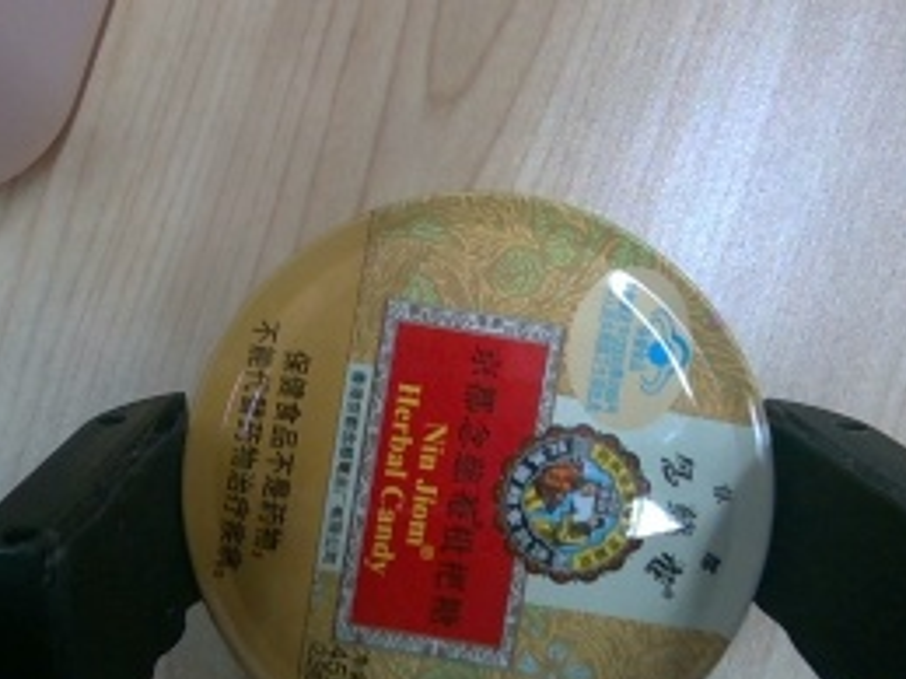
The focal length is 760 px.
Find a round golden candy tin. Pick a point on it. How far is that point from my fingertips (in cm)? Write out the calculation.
Where the fingertips would meet: at (463, 471), depth ≈ 11.4 cm
Round golden candy tin: at (477, 470), depth ≈ 8.1 cm
Ahead = object depth - fingertip depth = 8.1 - 11.4 = -3.3 cm
Right of the fingertips ≈ -0.1 cm
Down from the fingertips ≈ -0.2 cm
Total distance = sqrt(ahead^2 + right^2 + down^2) = sqrt((-3.3)^2 + (-0.1)^2 + (-0.2)^2) = 3.3 cm
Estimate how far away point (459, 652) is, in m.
0.082
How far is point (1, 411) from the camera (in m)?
0.114
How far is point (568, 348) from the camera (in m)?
0.080
